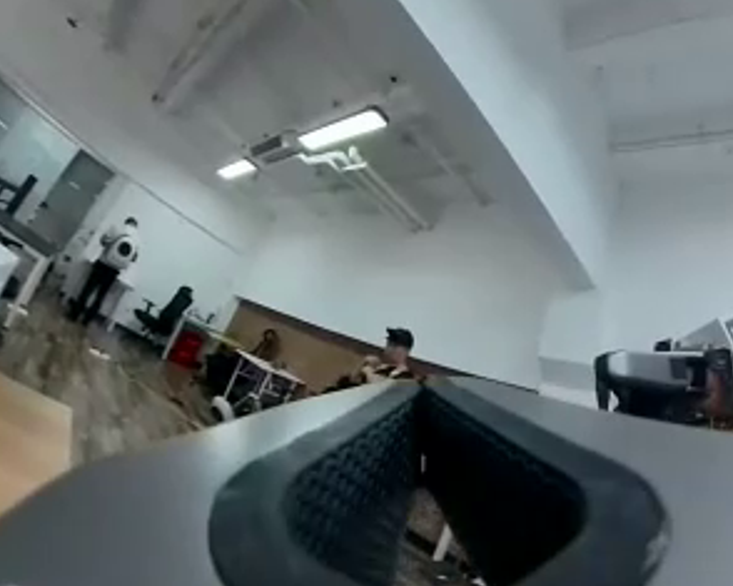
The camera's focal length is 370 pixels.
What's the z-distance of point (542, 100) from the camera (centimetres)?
About 160.3 cm
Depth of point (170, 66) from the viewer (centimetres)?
About 414.3 cm
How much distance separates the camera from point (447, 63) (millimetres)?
About 1149 mm
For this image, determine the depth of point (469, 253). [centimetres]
About 359.9 cm
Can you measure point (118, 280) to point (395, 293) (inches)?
About 151.0 in
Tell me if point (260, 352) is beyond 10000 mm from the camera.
Nope
